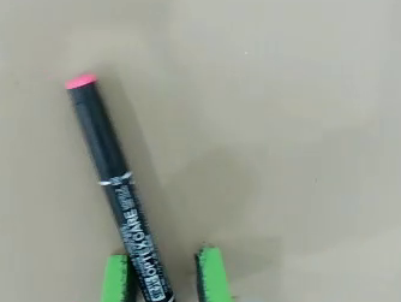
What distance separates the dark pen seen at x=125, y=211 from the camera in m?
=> Approximately 0.138 meters.
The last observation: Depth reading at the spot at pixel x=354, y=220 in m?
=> Approximately 0.164 meters.
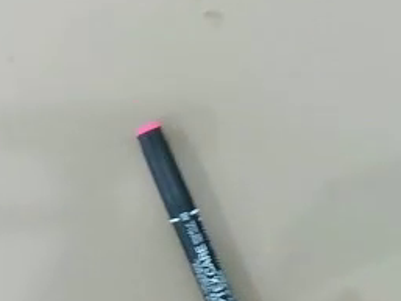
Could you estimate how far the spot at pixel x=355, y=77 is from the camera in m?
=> Approximately 0.197 meters.
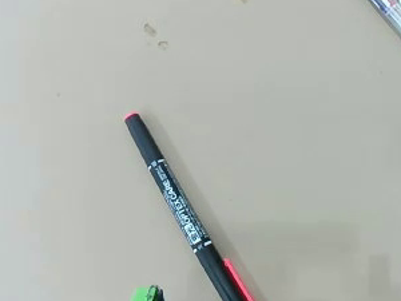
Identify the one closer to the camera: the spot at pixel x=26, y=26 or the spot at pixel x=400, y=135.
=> The spot at pixel x=400, y=135.
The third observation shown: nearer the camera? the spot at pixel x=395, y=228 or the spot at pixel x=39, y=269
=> The spot at pixel x=395, y=228.
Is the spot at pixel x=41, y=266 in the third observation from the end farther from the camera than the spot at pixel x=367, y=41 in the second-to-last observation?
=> No.
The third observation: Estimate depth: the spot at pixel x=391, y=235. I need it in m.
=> Approximately 0.227 meters.
